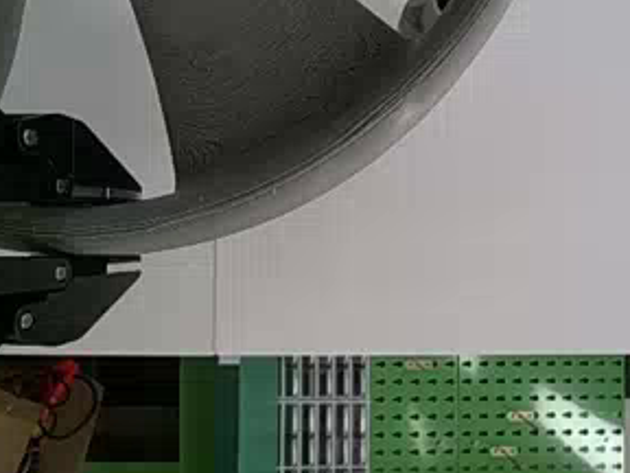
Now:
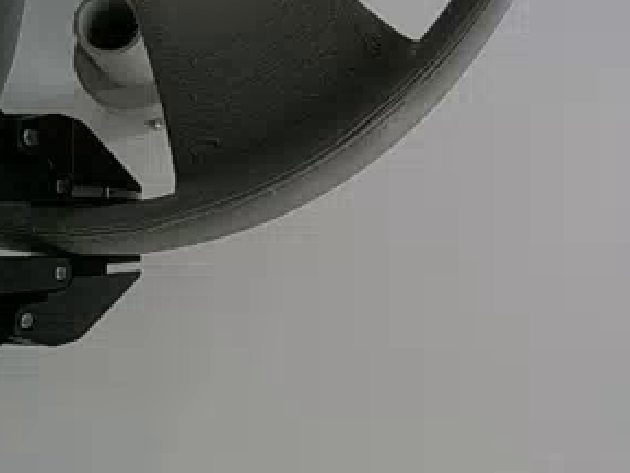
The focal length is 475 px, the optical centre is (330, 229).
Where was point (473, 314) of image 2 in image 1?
out of view
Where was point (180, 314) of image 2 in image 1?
[449, 219]
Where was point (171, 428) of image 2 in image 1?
[446, 302]
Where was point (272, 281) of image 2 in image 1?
[516, 194]
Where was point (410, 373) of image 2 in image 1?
[620, 265]
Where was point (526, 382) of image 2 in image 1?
out of view
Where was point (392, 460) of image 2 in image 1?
[606, 330]
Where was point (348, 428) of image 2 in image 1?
[574, 305]
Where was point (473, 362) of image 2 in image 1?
out of view
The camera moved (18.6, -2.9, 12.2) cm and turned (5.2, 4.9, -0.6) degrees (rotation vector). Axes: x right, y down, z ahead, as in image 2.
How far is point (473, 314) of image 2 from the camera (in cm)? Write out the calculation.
Match in image 1: out of view, so can't triangulate
Estimated depth ≈ 37.4 cm
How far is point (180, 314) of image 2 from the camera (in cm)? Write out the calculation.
Match in image 1: (449, 219)
Lens distortion: small
Corrected for the turn = (449, 219) rotated by (-5.2, -4.9, 0.6) degrees = (407, 263)
Disparity in x = 407 - 180 = 227 px
Pixels from centre = 407 - 330 = 77 px
Depth = (focal length × move right - pixels from centre × move ahead) / disparity = (475 × 18.6 - 77 × 12.2) / 227 = (8835 - 939.4) / 227 = 7895.6 / 227 = 34.8 cm
